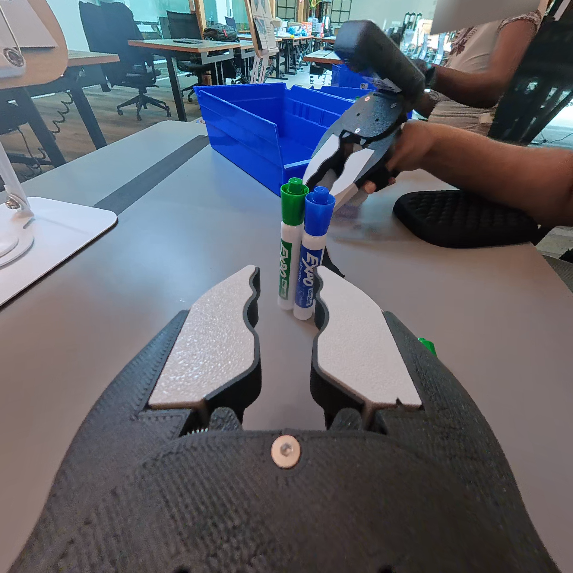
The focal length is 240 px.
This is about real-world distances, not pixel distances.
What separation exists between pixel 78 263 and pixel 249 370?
294 millimetres

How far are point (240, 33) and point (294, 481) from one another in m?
6.305

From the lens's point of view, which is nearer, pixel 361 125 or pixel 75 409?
pixel 75 409

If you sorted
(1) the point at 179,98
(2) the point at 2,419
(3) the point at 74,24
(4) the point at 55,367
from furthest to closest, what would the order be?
(3) the point at 74,24 > (1) the point at 179,98 > (4) the point at 55,367 > (2) the point at 2,419

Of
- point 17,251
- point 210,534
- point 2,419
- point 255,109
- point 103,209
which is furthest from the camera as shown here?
point 255,109

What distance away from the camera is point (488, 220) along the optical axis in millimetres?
327

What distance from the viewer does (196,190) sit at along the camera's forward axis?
39.3 centimetres

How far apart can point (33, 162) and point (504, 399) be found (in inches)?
111.97

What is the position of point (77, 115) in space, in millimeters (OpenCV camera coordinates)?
(-2669, -2181, 3090)

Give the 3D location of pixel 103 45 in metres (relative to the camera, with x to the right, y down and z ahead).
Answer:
(-1.957, -2.581, 2.590)

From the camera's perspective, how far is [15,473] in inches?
5.62

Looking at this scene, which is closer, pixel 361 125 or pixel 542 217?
pixel 361 125

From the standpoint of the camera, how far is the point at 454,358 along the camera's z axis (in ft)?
0.681

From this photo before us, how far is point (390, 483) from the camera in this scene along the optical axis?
0.046 m

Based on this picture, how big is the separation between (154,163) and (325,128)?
34.1 cm

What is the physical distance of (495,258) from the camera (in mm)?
306

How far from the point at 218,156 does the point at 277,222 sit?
0.268m

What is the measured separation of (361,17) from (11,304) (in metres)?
7.422

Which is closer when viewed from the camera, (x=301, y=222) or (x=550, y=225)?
(x=301, y=222)

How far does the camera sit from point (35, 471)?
0.472 feet

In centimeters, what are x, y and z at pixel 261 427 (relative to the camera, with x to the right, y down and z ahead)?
(-1.7, 9.6, 16.6)

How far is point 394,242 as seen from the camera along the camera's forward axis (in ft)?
1.043

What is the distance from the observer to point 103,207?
34.3cm
